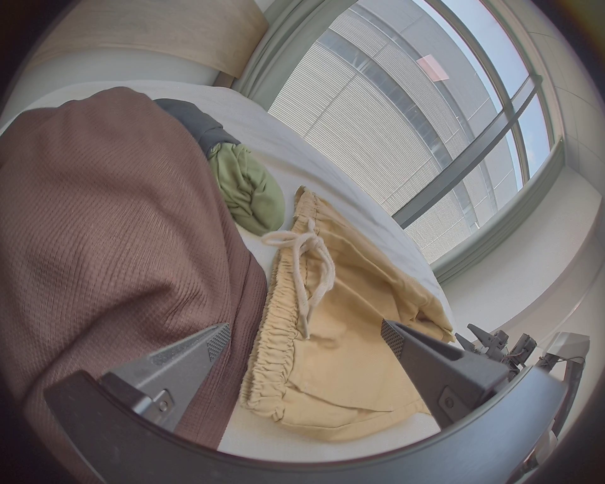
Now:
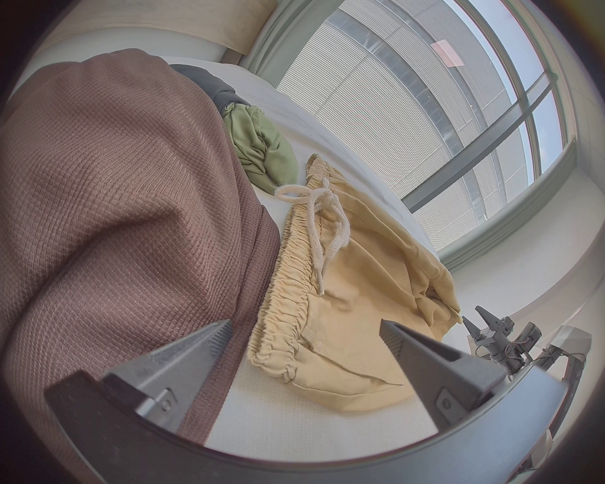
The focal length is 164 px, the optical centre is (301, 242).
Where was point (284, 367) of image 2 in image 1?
[273, 410]
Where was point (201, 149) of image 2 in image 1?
[186, 207]
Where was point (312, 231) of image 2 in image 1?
[297, 278]
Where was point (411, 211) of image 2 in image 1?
[403, 226]
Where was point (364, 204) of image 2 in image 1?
[349, 242]
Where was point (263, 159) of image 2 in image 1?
[249, 201]
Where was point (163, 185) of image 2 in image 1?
[151, 259]
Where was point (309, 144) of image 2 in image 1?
[298, 173]
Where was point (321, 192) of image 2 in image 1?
[306, 238]
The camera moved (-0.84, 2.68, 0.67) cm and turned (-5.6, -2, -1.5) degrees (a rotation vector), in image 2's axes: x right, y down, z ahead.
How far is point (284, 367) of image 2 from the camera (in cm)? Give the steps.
Match in image 1: (273, 410)
Lens distortion: too large to triangulate
Depth by eye: about 7.9 cm
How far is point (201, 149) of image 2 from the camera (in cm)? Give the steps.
Match in image 1: (186, 207)
Lens distortion: too large to triangulate
Depth by eye: about 9.1 cm
